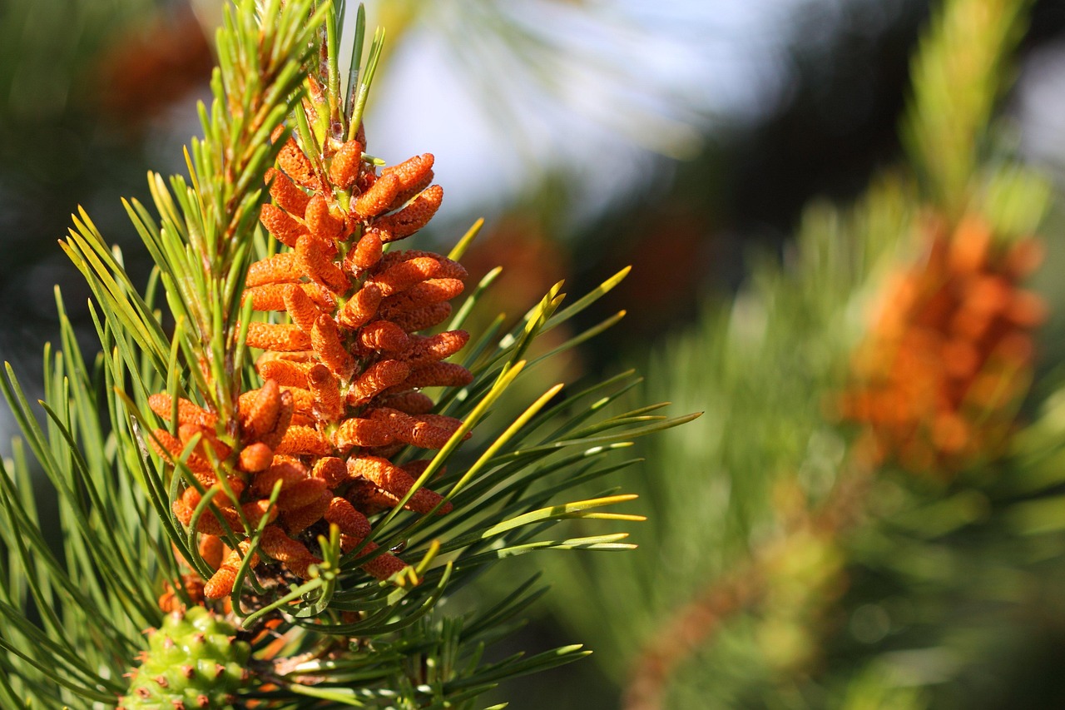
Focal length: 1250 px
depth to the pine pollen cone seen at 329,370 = 5.9 inches
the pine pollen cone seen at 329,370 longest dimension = 2.0 inches
